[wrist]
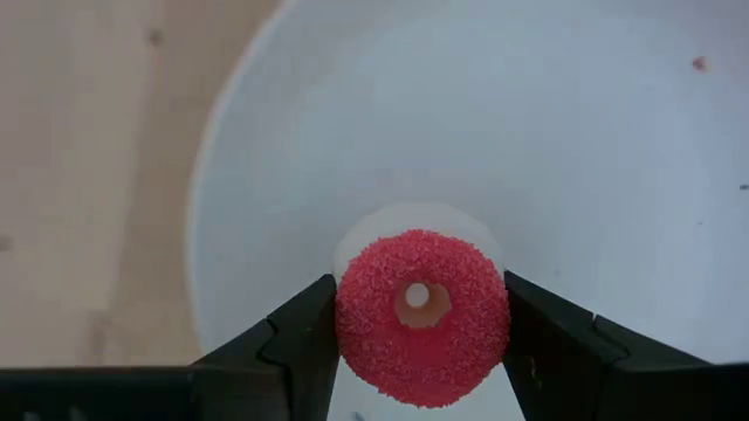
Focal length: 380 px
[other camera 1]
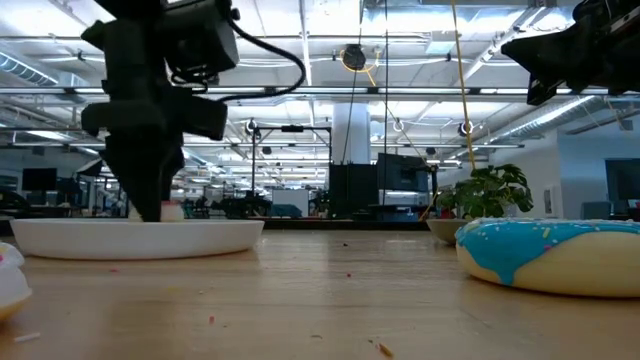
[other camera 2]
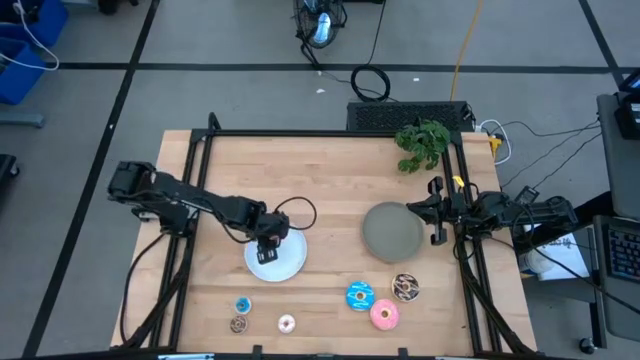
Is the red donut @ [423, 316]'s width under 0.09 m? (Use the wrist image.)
Yep
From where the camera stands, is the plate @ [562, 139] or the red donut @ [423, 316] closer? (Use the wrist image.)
red donut
